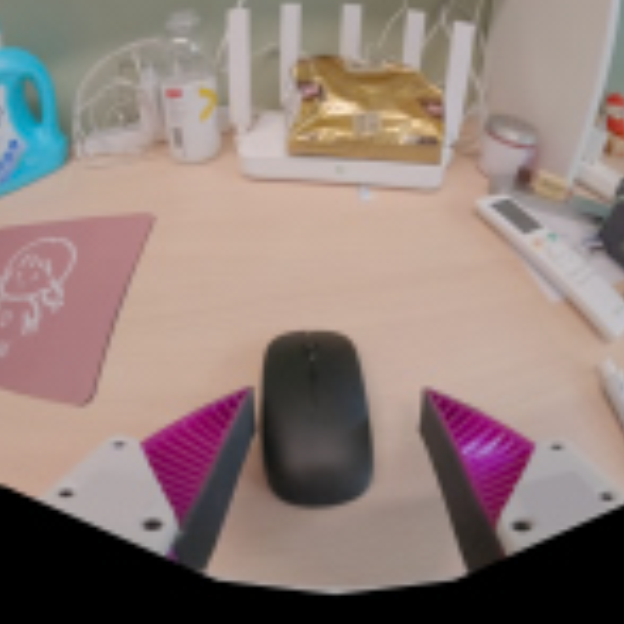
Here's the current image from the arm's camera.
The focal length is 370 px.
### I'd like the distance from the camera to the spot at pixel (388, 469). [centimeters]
19.2 centimeters

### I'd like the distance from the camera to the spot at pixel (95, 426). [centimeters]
20.2 centimeters

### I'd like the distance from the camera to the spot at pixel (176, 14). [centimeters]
28.1 centimeters

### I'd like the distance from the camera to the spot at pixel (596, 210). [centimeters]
32.9 centimeters

